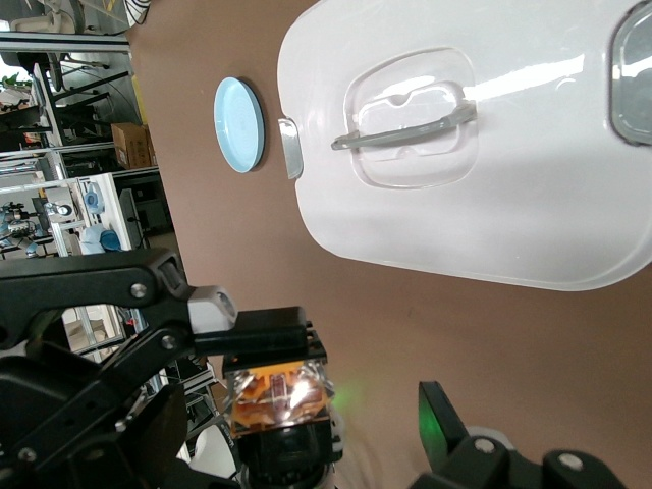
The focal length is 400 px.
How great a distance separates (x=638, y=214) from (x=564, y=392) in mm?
294

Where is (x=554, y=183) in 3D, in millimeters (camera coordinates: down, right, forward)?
(-37, 133, 230)

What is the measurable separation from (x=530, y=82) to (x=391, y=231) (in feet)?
0.521

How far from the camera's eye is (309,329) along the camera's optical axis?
148mm

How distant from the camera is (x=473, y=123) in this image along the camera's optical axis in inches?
10.29

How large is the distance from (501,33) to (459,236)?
0.135m

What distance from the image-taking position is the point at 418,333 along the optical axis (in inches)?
22.52

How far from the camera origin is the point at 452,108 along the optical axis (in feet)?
0.889

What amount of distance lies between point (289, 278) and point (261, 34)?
1.515 feet

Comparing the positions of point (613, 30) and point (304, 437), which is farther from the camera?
point (613, 30)

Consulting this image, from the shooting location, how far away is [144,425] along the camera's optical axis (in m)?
0.119

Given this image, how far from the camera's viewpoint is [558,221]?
0.234 meters

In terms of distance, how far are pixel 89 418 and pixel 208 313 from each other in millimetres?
50

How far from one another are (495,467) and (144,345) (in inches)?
4.19

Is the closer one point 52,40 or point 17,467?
point 17,467

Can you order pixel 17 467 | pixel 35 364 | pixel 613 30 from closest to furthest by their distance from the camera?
pixel 17 467 < pixel 35 364 < pixel 613 30

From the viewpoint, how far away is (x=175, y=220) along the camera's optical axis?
1348 millimetres

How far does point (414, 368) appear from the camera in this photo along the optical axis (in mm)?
598

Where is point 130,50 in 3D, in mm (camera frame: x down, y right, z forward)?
(-627, -633, 1251)

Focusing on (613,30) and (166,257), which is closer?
(166,257)

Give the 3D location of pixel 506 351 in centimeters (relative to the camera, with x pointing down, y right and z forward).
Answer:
(12.5, 21.1, 46.3)

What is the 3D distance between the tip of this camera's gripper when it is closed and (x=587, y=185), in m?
0.188

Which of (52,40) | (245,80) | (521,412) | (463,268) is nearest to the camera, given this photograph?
(463,268)

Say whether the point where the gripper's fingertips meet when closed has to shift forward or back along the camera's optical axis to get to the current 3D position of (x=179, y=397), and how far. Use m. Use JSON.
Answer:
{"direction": "back", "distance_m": 0.021}

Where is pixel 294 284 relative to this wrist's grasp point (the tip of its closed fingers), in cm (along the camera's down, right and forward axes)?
(2.0, -5.8, 65.4)

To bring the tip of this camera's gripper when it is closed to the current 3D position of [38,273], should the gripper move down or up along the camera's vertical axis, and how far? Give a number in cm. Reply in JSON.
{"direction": "up", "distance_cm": 5.1}

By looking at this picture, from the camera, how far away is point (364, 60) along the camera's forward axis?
1.043ft
